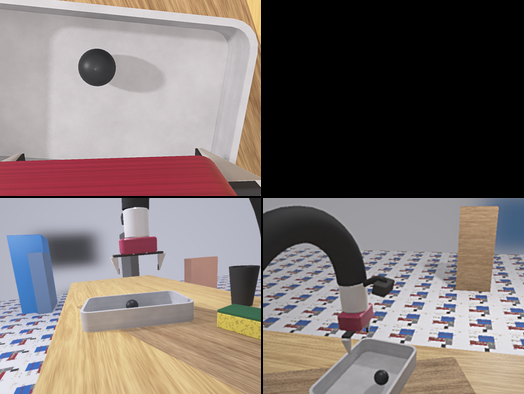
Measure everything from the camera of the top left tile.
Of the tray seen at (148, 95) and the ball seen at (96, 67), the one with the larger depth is the tray.
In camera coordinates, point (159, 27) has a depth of 24.4 cm.
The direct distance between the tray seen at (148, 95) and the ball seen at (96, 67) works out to 7.3 cm.
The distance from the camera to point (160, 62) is 25.2 cm.
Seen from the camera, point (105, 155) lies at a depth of 27.2 cm.
